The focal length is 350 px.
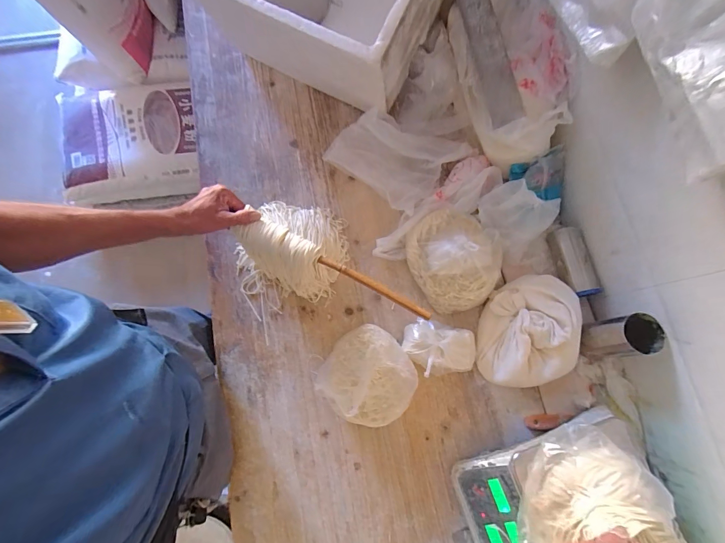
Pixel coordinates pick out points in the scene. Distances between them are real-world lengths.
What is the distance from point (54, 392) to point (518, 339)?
687 millimetres

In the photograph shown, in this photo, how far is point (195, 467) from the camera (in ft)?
1.670

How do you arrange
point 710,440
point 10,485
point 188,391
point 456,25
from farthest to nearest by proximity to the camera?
point 456,25 > point 710,440 > point 188,391 > point 10,485

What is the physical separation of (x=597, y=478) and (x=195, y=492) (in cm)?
60.7

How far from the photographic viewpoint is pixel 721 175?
447 mm

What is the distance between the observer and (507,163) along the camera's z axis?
0.743m

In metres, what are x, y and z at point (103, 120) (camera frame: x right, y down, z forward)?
(-0.970, -0.567, 1.299)

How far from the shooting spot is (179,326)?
26.83 inches

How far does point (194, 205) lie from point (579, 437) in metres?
0.737

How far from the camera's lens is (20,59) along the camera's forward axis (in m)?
1.651

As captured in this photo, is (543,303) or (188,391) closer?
(188,391)

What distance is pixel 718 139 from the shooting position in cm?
42.3

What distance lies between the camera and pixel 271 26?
2.131ft

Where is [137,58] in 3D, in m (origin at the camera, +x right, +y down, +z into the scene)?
(-0.849, -0.805, 1.307)

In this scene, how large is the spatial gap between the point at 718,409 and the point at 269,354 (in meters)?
0.786

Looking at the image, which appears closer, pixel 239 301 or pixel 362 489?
pixel 362 489

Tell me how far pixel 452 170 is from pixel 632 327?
459mm

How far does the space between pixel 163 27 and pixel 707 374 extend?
76.46 inches

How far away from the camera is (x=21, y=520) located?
0.195 m

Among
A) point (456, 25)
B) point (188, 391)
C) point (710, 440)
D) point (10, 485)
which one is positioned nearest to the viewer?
point (10, 485)

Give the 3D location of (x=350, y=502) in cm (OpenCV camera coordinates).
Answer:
(-2.3, 43.8, 65.7)

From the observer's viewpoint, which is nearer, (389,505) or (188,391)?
(188,391)

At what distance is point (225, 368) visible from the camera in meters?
0.715
